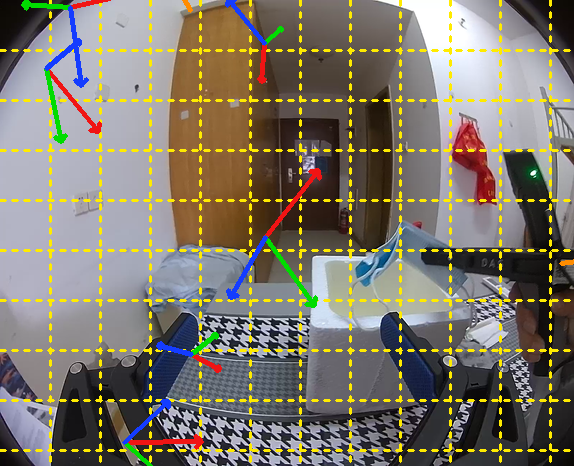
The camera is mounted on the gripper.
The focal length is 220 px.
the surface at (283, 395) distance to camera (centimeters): 26.7
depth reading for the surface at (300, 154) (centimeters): 361.7
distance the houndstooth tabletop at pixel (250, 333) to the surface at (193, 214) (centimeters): 125.6
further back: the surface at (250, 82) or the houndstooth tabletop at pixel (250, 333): surface at (250, 82)
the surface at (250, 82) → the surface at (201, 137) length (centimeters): 49.6
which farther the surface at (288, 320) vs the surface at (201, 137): surface at (201, 137)
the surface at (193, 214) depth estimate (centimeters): 143.0
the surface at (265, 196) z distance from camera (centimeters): 203.4
